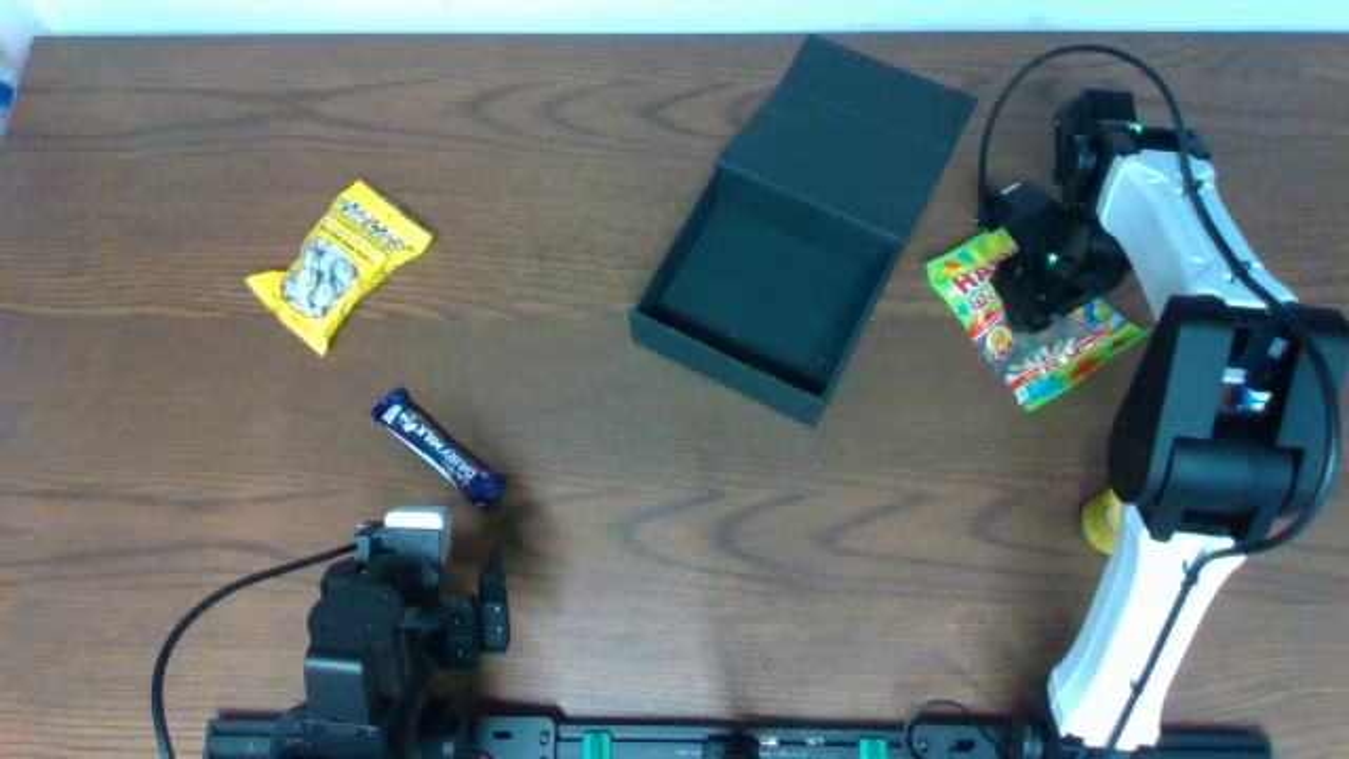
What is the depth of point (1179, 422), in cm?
52.2
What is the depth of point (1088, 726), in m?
0.649
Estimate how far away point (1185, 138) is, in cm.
67.6
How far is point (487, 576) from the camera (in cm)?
72.4
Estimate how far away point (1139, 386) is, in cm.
55.6
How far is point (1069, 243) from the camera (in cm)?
77.1
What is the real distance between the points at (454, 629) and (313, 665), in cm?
15.6
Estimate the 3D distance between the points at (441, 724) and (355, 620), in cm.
15.0
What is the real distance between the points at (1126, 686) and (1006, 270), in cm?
37.1
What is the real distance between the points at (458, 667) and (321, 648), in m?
0.176
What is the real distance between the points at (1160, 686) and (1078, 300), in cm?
34.2
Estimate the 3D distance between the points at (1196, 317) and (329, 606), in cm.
53.0
